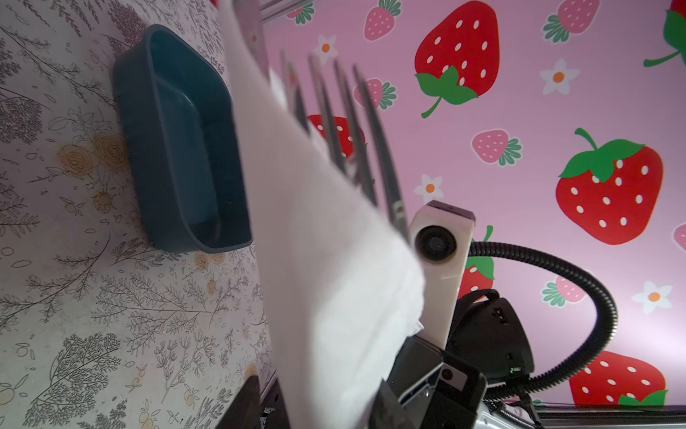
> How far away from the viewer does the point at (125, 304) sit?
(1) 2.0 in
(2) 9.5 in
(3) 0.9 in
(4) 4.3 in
2
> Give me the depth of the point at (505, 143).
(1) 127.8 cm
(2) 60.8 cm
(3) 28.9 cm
2
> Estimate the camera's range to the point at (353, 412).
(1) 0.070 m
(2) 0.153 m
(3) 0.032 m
1
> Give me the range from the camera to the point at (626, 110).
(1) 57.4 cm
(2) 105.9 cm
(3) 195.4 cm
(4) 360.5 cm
1
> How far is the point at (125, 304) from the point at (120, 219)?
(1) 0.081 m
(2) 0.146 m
1
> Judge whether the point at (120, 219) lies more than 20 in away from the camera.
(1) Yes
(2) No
2
